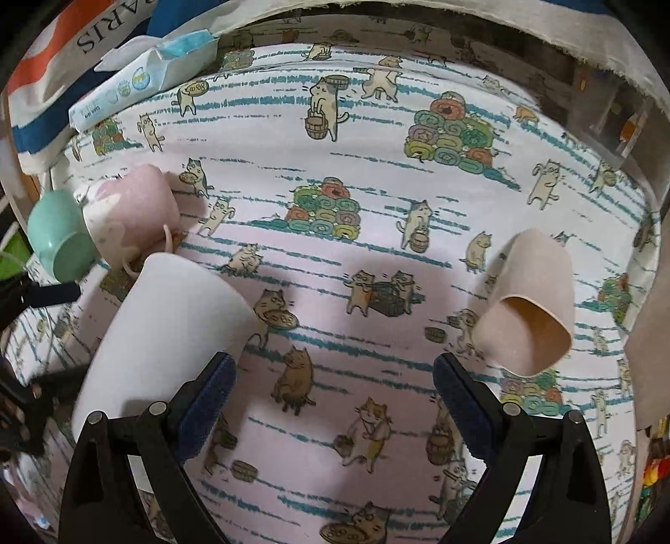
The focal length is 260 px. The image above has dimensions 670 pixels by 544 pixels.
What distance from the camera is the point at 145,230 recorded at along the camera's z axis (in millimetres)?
194

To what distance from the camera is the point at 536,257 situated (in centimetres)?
14.8

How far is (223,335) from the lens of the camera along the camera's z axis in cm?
12.3

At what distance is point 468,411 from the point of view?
7.5 cm

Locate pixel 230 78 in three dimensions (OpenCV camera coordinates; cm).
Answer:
(-8.7, -17.0, 15.0)

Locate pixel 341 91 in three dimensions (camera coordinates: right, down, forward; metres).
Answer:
(0.005, -0.140, 0.150)

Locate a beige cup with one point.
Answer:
(528, 306)

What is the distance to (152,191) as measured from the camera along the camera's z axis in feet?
0.609

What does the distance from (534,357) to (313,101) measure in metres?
0.267

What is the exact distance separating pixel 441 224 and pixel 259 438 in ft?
0.745

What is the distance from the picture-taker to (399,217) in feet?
0.757

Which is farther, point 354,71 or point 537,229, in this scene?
point 537,229

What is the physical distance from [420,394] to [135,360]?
0.164m

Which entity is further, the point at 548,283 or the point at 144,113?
the point at 144,113

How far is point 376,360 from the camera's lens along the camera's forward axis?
0.167 m

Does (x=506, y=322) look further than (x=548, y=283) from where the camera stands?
Yes

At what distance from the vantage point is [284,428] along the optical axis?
0.136 meters

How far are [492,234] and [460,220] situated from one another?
0.037m
